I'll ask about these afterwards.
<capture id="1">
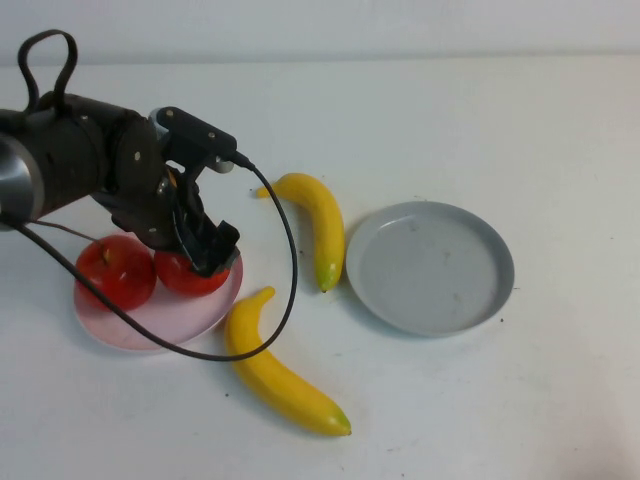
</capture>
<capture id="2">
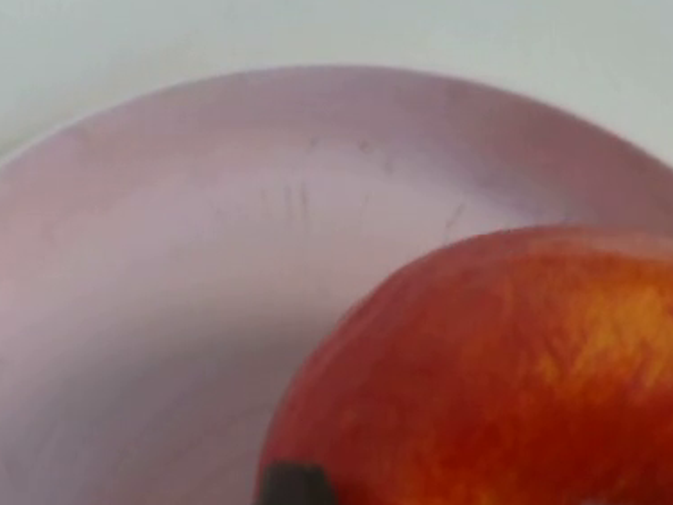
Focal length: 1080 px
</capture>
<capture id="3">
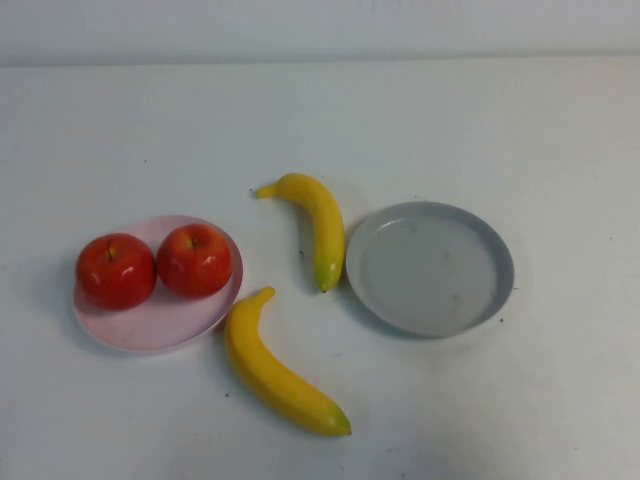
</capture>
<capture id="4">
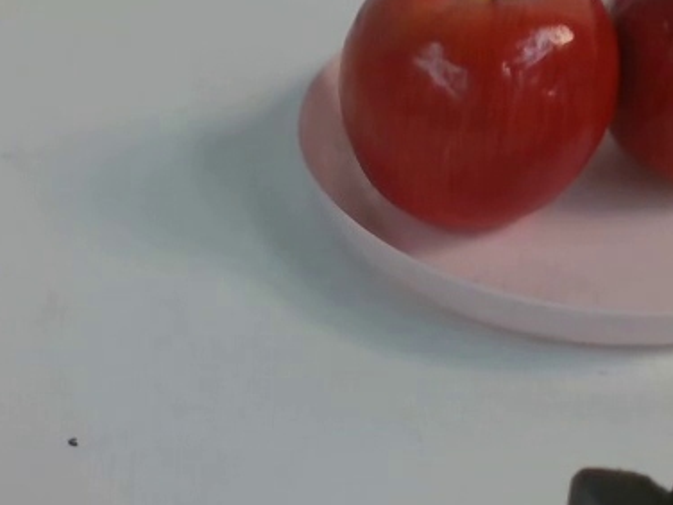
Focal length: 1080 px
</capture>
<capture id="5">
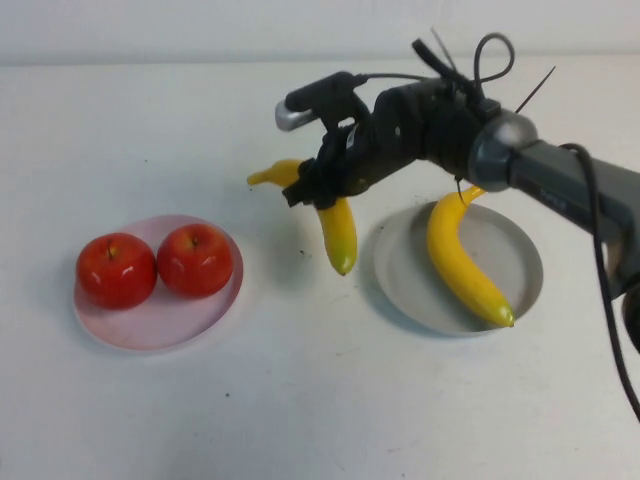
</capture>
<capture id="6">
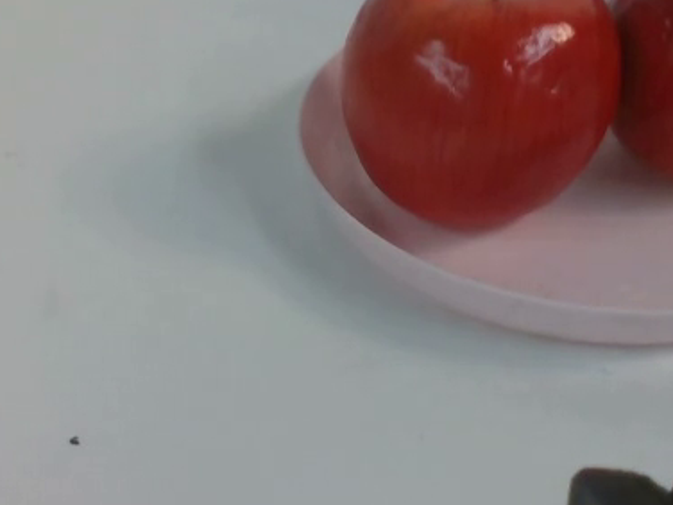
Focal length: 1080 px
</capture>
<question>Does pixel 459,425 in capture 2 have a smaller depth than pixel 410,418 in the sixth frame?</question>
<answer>Yes</answer>
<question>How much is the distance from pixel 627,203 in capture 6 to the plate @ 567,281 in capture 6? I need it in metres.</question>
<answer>0.045</answer>
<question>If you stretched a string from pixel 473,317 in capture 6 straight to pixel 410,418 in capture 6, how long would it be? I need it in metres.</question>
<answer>0.045</answer>
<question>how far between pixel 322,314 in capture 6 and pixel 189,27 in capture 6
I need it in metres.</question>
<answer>0.189</answer>
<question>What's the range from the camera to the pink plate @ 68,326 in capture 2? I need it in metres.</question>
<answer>0.196</answer>
